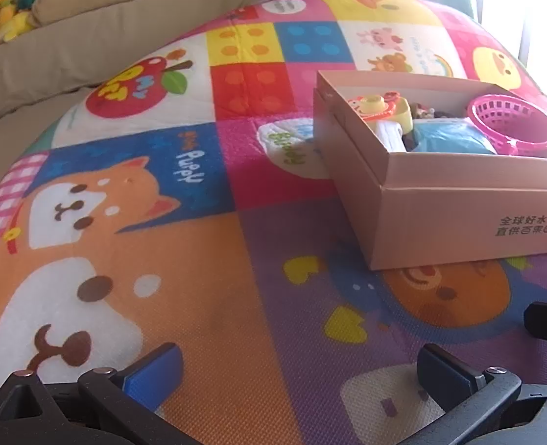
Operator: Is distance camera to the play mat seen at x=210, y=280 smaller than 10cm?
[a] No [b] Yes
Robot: a
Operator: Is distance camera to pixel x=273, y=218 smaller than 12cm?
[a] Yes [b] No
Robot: b
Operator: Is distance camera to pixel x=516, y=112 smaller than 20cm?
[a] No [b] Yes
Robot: a
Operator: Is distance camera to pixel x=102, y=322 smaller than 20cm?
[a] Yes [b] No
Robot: a
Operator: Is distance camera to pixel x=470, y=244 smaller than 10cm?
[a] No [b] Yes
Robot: a
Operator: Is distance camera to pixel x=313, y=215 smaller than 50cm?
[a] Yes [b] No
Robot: a
